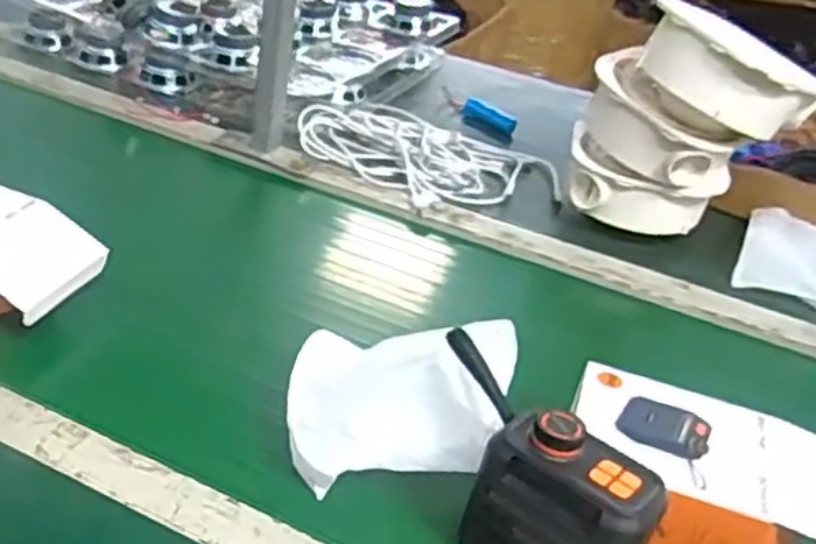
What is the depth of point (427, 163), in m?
0.865
